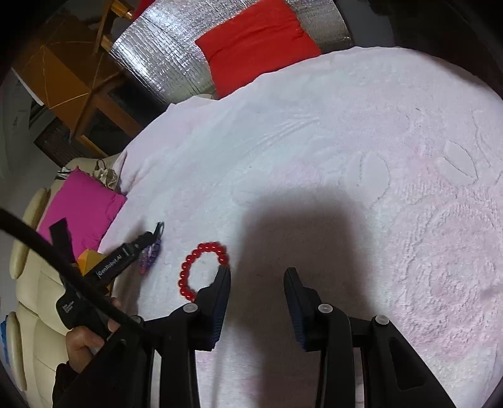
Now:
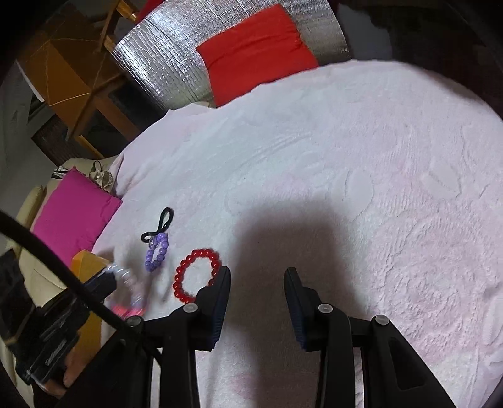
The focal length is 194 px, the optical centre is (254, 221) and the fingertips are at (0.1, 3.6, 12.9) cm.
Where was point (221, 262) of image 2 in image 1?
[228, 256]
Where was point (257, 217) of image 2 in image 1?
[267, 206]
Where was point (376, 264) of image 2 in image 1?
[396, 254]
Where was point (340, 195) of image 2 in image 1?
[355, 180]
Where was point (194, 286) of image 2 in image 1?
[200, 283]
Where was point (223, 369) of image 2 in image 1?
[228, 368]
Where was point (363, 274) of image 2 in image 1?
[384, 266]
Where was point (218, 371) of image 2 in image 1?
[222, 369]
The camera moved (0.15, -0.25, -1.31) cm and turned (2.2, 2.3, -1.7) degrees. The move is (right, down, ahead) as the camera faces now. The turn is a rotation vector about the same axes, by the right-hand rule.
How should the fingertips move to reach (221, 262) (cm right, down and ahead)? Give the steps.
In image 1: (228, 256)
Lens distortion: small
Corrected for the turn = (228, 256) rotated by (-2.2, -2.3, 1.7) degrees = (219, 263)
Parallax in x = 219 - 221 = -2 px, too small to triangulate
Estimated depth ≈ 18.0 cm
Right of the camera ≈ -3.2 cm
Down from the camera ≈ 3.9 cm
From the fingertips = (right, down, depth) - fingertips = (-3.2, 3.9, 18.0) - (0.1, 3.6, 12.9) = (-3.3, 0.3, 5.1) cm
Between the fingers? no
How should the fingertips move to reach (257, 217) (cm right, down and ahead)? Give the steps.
In image 1: (267, 206)
Lens distortion: small
Corrected for the turn = (267, 206) rotated by (-2.2, -2.3, 1.7) degrees = (260, 214)
Parallax in x = 260 - 257 = 3 px, too small to triangulate
Estimated depth ≈ 18.8 cm
Right of the camera = (x - centre x) × depth / focal length = (257 - 254) × 18.8 / 194 = 0.3 cm
Down from the camera = (y - centre y) × depth / focal length = (217 - 221) × 18.8 / 194 = -0.4 cm
From the fingertips = (right, down, depth) - fingertips = (0.3, -0.4, 18.8) - (0.1, 3.6, 12.9) = (0.2, -4.0, 5.9) cm
Between the fingers? no
